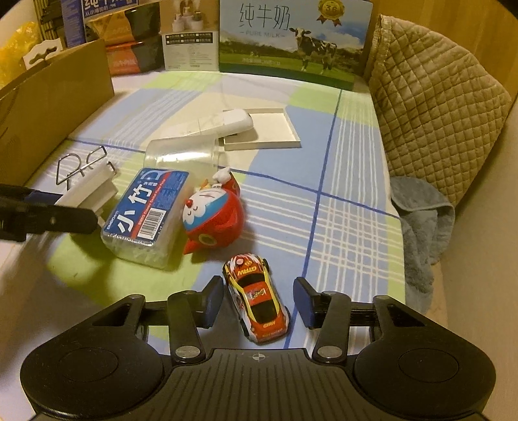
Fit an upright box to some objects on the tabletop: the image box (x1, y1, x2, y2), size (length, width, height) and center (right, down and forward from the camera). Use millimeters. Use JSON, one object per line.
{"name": "red cat figurine", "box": [183, 168, 244, 254], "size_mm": [62, 43, 45], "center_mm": [-33, 0, 184]}

